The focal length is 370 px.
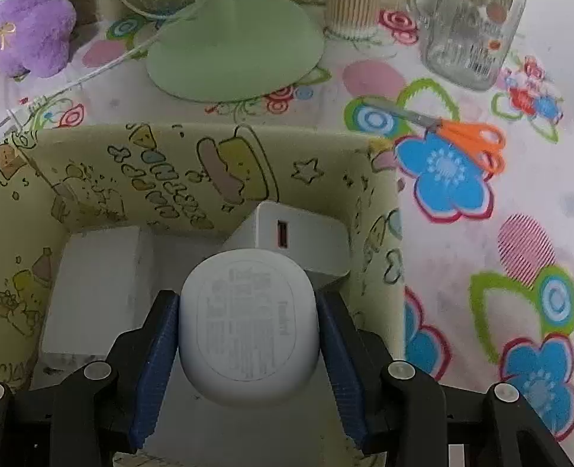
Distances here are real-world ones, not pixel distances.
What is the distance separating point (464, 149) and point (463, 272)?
0.341 feet

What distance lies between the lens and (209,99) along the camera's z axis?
284 mm

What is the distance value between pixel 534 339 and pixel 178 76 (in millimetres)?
346

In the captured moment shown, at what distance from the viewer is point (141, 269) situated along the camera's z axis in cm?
17.8

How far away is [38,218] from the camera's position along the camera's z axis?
0.569ft

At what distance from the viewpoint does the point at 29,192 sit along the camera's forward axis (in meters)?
0.165

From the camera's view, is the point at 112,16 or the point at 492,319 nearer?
the point at 492,319

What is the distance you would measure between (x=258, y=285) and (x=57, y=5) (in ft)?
1.245

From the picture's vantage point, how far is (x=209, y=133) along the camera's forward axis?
5.65 inches

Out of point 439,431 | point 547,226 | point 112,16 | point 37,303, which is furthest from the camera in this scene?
point 112,16

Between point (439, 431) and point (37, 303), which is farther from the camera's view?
point (37, 303)

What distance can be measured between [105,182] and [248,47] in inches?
7.58

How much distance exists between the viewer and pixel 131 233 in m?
0.185

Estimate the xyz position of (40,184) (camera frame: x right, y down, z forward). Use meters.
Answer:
(-0.139, -0.026, 0.171)

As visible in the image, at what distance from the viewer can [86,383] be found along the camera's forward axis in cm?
6.9

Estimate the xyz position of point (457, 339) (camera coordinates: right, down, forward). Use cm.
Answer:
(10.2, 6.4, 19.5)

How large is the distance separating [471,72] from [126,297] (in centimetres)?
31.6

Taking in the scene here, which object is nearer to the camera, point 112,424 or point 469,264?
point 112,424

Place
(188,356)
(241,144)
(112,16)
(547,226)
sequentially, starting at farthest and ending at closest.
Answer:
(112,16) > (547,226) > (241,144) > (188,356)

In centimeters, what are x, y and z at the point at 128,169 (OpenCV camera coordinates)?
(-7.5, -3.0, 16.0)

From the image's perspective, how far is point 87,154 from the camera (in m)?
0.154

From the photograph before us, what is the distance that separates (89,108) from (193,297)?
27.4 cm

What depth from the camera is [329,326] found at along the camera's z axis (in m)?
0.103
